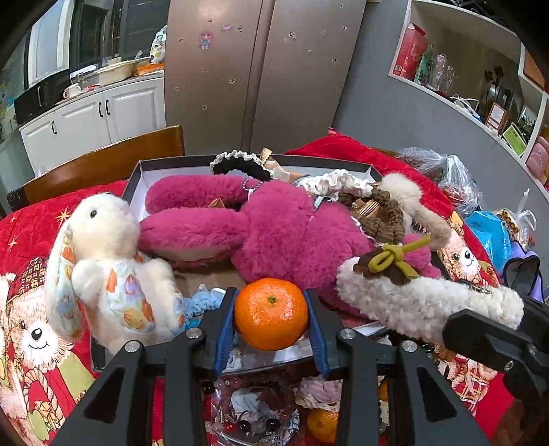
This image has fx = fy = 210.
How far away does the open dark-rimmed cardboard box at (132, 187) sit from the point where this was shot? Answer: 18.1 centimeters.
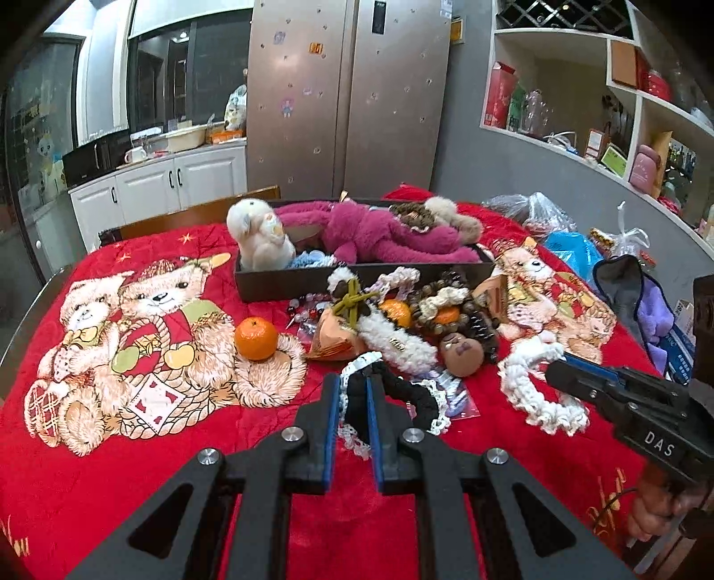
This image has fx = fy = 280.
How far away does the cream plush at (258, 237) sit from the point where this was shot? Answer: 26.2 centimeters.
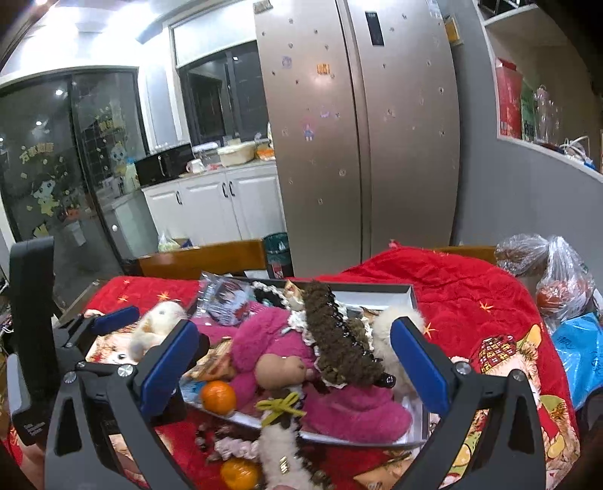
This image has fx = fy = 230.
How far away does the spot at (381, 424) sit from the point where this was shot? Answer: 14.6 centimeters.
